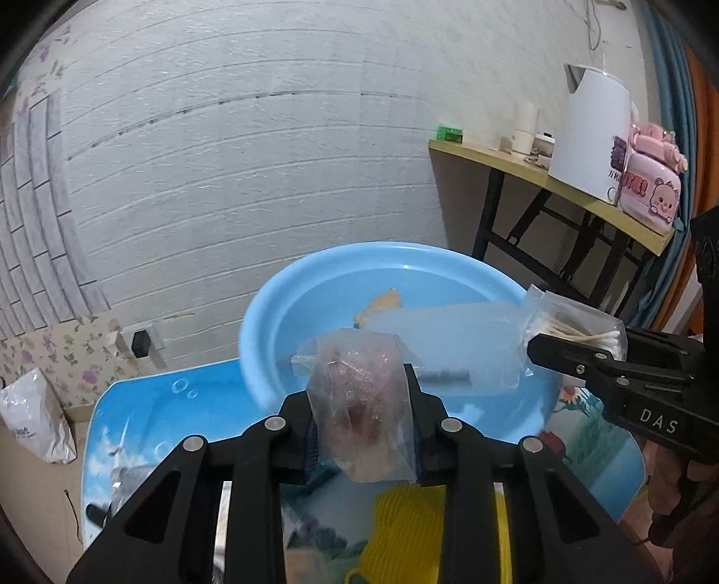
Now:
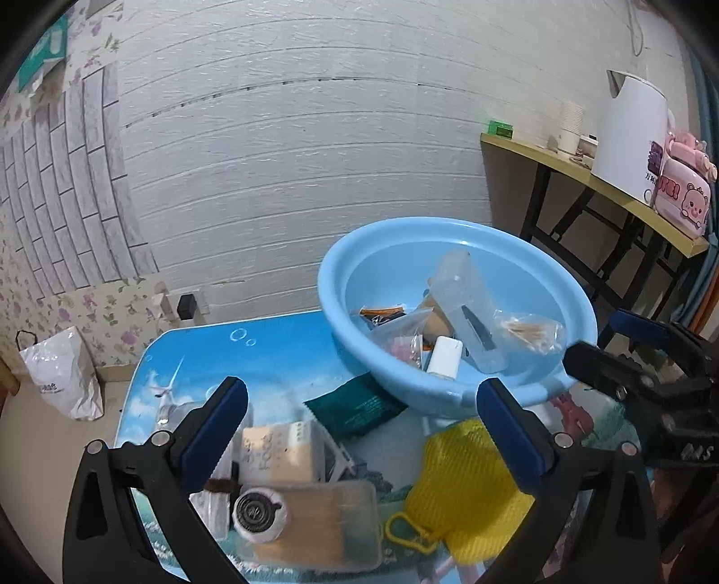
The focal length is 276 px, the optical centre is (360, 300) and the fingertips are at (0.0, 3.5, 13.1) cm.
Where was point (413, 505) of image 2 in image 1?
[367, 561]
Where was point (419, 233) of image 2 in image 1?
[358, 261]
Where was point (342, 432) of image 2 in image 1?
[288, 493]
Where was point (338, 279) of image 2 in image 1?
[265, 327]
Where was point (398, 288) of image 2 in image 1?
[339, 322]
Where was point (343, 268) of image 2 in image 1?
[273, 313]
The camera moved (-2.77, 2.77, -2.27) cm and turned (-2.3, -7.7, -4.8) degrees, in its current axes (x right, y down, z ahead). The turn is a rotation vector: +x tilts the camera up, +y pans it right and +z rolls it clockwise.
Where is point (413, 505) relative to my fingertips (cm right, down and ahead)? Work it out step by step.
Match in image 1: (367, 561)
Lens distortion: too large to triangulate
Depth by eye ~ 14.0 cm
Right of the camera ~ 3.4 cm
Down from the camera ~ 13.3 cm
Offset = (right, down, depth) - fingertips = (3.4, 13.3, 14.0) - (0.0, 3.5, 13.1) = (3.4, 9.8, 0.9) cm
Between the fingers? no
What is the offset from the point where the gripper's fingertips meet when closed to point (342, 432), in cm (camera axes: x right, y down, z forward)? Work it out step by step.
Match in image 1: (288, 493)
Lens distortion: too large to triangulate
Depth by eye ~ 19.4 cm
Right of the camera ~ -1.4 cm
Down from the camera ~ 10.1 cm
Offset = (right, down, depth) - fingertips = (-1.4, 10.1, 19.4) - (0.0, 3.5, 13.1) = (-1.4, 6.6, 6.3) cm
Between the fingers? no
